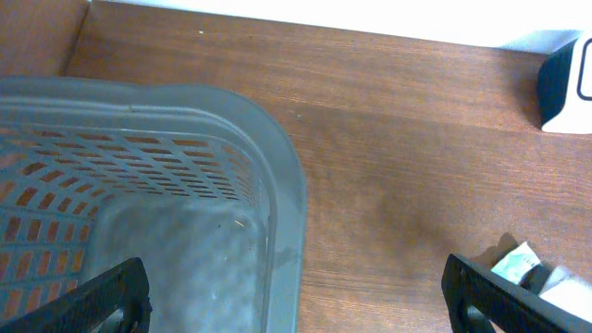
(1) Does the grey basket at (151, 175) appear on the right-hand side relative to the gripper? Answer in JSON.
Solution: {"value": false}
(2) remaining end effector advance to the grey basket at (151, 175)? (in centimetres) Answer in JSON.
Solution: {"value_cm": 21.3}
